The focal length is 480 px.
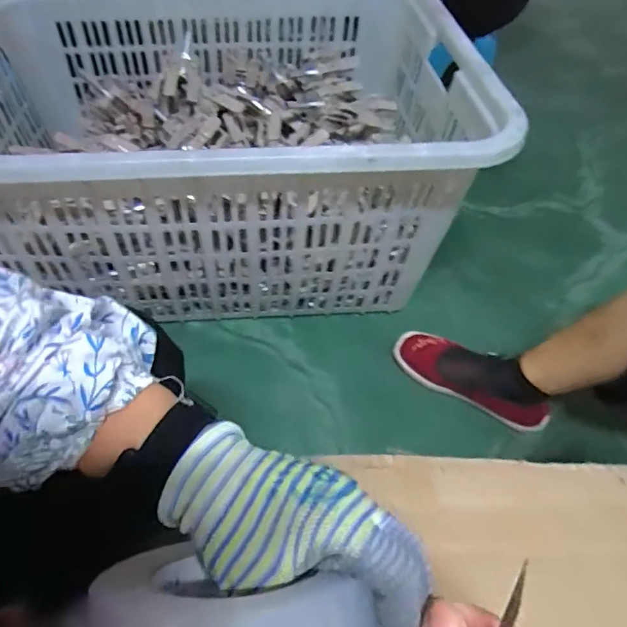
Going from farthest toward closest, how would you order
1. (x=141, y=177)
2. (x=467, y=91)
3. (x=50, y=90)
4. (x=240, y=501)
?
(x=50, y=90) > (x=467, y=91) > (x=141, y=177) > (x=240, y=501)

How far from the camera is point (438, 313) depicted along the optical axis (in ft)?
2.995

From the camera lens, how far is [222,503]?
24.1 centimetres

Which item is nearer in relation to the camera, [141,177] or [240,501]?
[240,501]

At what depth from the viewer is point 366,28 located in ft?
3.145

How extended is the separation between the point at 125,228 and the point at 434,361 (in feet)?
1.707

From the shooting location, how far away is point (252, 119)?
881mm

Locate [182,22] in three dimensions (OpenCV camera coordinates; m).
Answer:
(-0.276, -0.609, 0.926)

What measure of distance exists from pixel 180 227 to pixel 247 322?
0.288 metres

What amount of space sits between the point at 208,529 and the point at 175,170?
15.62 inches

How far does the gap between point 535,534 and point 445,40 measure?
725 mm

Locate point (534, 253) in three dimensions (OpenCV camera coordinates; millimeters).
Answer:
(456, -132, 1040)

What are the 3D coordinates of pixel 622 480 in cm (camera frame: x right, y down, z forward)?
(26.2, 13.9, 45.7)

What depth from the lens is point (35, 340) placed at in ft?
0.855

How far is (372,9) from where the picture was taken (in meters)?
0.934

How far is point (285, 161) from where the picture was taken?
20.66 inches

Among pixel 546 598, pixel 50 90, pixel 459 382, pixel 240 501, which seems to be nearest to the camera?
pixel 240 501

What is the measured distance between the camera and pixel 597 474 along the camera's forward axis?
0.459 metres

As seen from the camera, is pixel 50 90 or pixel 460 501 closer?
pixel 460 501

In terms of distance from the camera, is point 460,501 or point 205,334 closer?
point 460,501

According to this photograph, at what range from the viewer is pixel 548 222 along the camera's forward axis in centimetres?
109.0

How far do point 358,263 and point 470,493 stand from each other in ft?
1.332

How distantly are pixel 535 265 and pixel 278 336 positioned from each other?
55.3 centimetres
